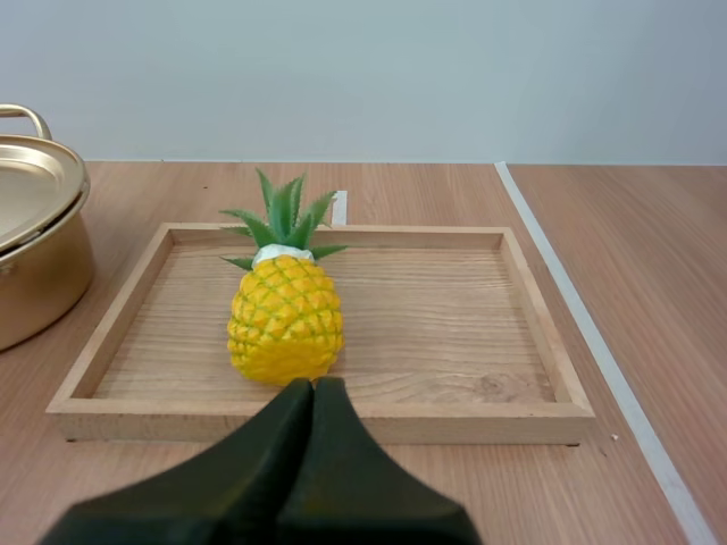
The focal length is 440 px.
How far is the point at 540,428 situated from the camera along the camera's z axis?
0.698 ft

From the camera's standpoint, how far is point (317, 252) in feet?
0.869

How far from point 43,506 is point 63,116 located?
1.230 ft

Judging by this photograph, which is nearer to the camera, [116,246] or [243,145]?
[116,246]

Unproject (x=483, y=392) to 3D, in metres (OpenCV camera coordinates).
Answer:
(0.063, 0.062, 0.235)

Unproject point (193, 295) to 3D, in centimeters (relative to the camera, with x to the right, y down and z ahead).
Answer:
(-11.3, 1.2, 28.8)

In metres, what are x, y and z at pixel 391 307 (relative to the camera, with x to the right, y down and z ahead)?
(0.016, 0.019, 0.283)

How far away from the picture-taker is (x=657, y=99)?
41.9 cm

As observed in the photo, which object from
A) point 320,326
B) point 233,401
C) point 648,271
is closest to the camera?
point 320,326

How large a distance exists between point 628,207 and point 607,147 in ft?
0.287

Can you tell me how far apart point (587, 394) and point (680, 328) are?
96 millimetres

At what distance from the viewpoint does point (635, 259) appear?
13.31 inches

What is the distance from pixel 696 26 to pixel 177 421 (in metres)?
0.507

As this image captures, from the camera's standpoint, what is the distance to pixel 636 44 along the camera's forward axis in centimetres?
38.9

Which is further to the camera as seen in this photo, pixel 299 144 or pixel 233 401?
pixel 299 144

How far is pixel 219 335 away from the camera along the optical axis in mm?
262

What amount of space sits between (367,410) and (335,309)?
0.167 ft

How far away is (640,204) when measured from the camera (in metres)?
0.400

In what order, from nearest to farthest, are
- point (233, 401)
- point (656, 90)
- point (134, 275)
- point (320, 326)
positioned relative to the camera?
point (320, 326), point (233, 401), point (134, 275), point (656, 90)

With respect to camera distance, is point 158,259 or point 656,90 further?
point 656,90

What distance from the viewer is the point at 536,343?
25.6cm

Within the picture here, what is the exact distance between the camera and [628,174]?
1.455 ft

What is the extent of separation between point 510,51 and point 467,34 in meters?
0.043
